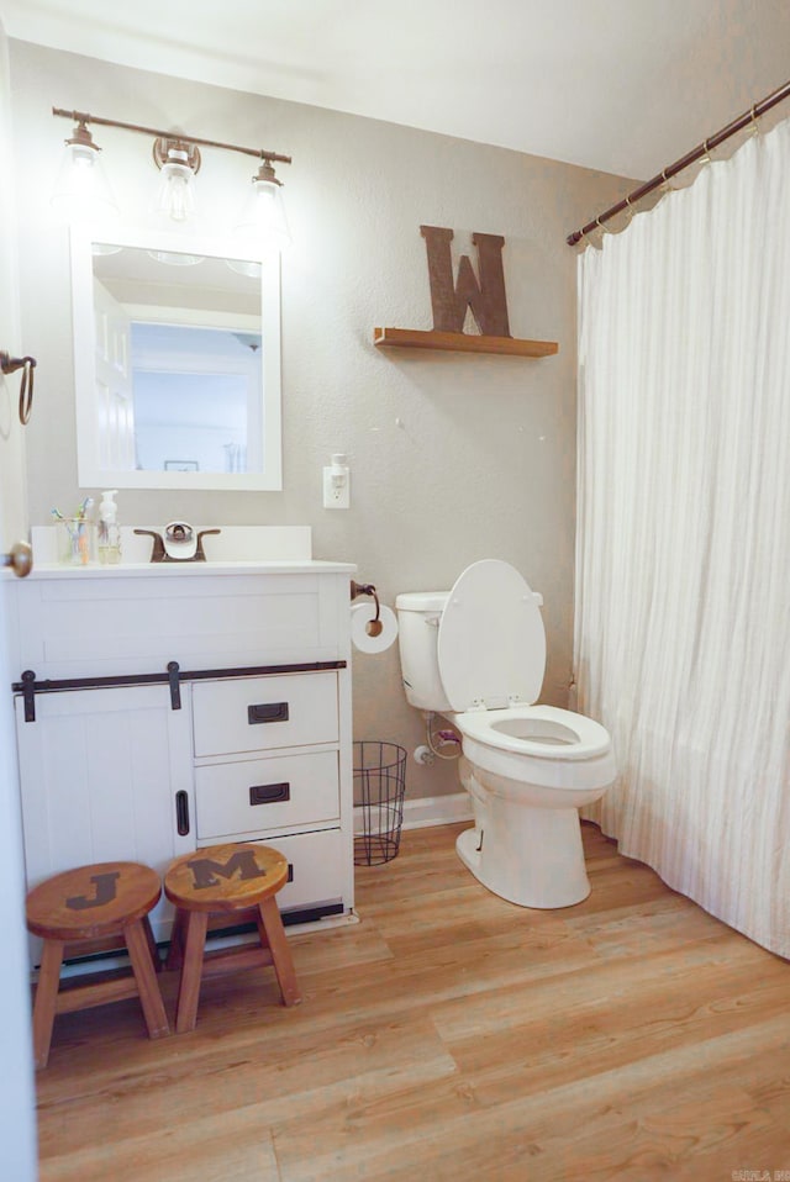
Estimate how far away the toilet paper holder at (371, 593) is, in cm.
188.3
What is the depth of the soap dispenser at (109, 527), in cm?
178.7
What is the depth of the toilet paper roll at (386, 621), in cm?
186.0
